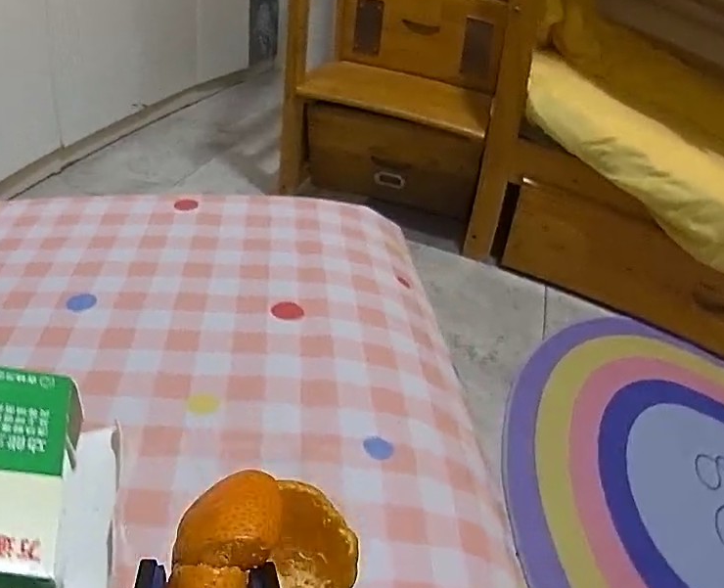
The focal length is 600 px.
Between pixel x=94, y=366 and pixel x=349, y=10, which is nearer the lens? Tell me briefly.
Measured from the camera, the closer of pixel x=349, y=10 and pixel x=94, y=366 is pixel x=94, y=366.
Between pixel x=417, y=489 and pixel x=555, y=537, which is nearer the lens? Tell me briefly.
Measured from the camera, the closer of pixel x=555, y=537 and pixel x=417, y=489 is pixel x=417, y=489.
Between pixel x=584, y=45 and pixel x=387, y=416, which is nearer the lens? Tell me briefly.
Measured from the camera, the closer of pixel x=387, y=416 and pixel x=584, y=45 is pixel x=387, y=416.
Find out if pixel x=154, y=351 is farther than 60 cm from the camera
Write 1 for yes and 0 for no.
0
How far is pixel x=417, y=489 from pixel x=387, y=416 in cm? Tell me briefly.
Taking depth into account, pixel x=417, y=489 and pixel x=387, y=416 are 3.6 cm apart.
Length of the straight line joining pixel x=94, y=366 and pixel x=584, y=45 in cm? Tell me briefly.
The distance of pixel x=94, y=366 from pixel x=584, y=45 is about 194.7 cm.
